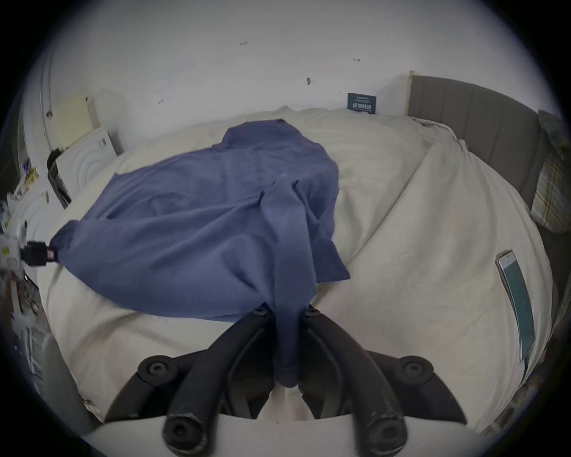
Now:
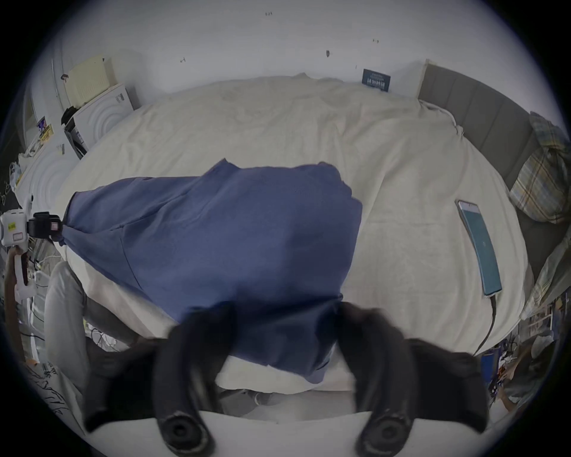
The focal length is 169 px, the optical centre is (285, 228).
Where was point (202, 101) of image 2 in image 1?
[171, 151]
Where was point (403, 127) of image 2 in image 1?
[415, 160]
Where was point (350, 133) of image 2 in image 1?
[358, 188]
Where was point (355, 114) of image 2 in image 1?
[355, 152]
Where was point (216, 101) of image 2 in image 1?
[183, 151]
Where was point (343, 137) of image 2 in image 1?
[350, 197]
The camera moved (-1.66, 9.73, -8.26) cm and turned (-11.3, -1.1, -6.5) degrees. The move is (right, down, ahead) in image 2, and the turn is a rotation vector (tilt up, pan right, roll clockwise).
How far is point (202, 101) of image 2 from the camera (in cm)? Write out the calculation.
Match in image 1: (171, 151)
Lens distortion: too large to triangulate
Depth ≈ 43.0 cm
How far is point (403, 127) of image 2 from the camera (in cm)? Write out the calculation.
Match in image 1: (415, 160)
Lens distortion: too large to triangulate
Depth ≈ 29.2 cm
